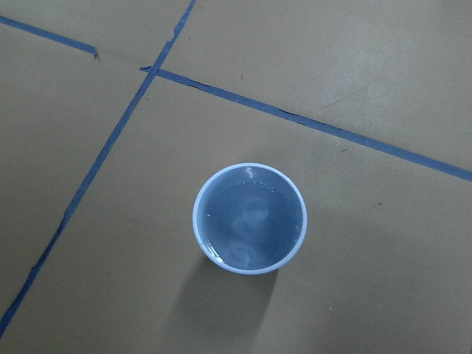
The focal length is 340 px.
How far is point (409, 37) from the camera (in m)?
0.39
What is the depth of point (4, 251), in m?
0.35
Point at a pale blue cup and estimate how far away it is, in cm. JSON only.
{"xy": [250, 218], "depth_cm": 31.5}
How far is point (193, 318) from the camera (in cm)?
31.3
